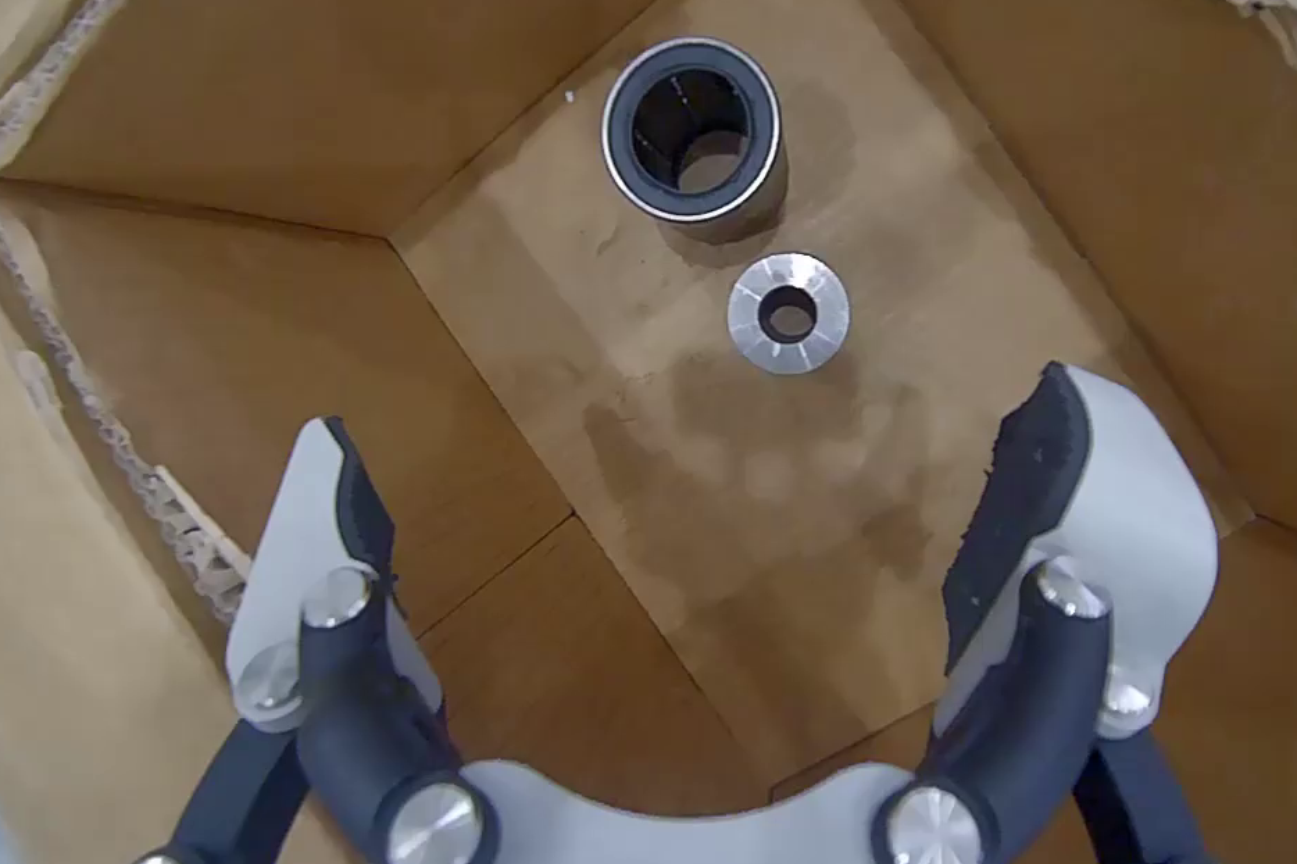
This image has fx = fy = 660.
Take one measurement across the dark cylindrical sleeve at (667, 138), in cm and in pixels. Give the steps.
Physical size ≈ 5.2 cm
Edge pixels: (601, 138), (783, 138)
Size in the image = 783 - 601 = 182 px
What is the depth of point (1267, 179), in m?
0.12
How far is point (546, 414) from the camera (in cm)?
27.5
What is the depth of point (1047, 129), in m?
0.20
